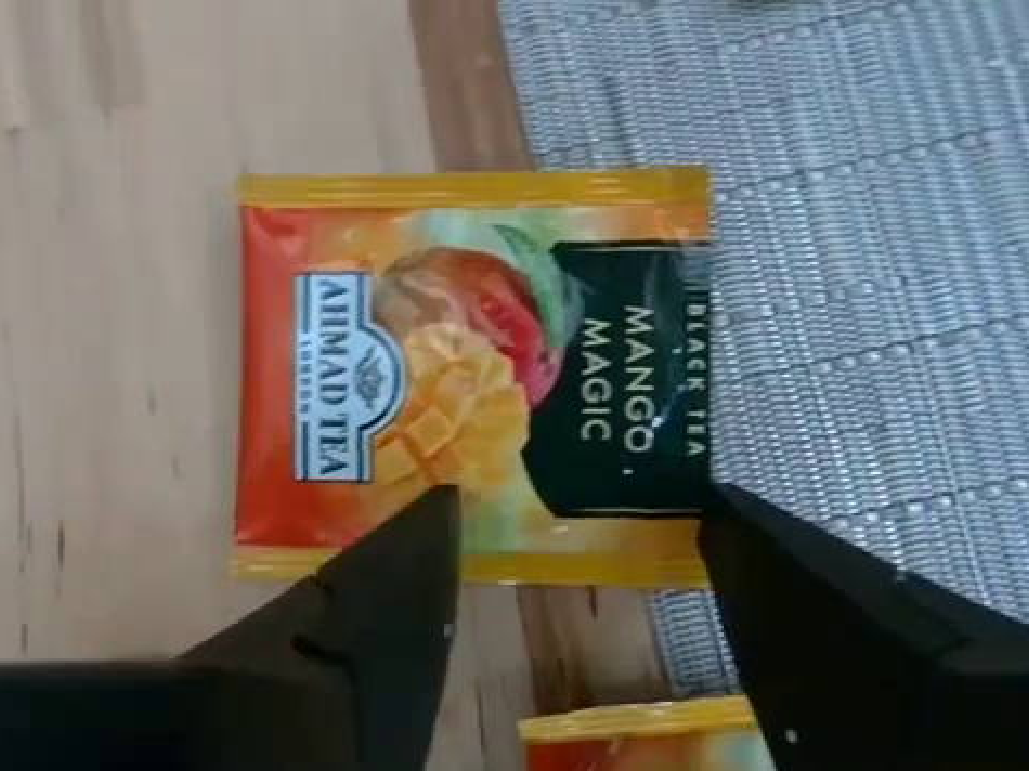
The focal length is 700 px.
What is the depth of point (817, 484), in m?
0.100
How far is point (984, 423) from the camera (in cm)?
9.9
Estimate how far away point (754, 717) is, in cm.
9.6
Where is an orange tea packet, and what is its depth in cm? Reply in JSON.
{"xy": [479, 302], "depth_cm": 10.1}
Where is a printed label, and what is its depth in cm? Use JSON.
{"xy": [349, 364], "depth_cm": 10.1}
